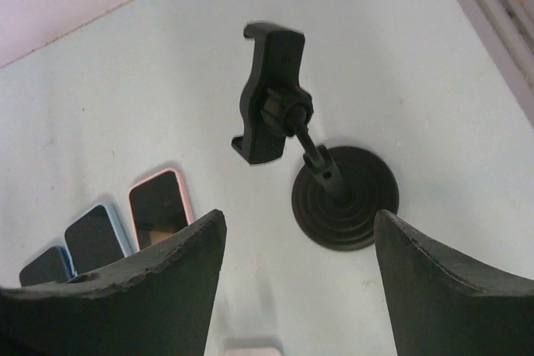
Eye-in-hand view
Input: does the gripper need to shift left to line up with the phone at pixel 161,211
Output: Yep
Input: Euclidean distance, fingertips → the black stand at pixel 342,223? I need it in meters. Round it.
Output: 0.20
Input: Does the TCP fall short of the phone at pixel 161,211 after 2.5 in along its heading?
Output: Yep
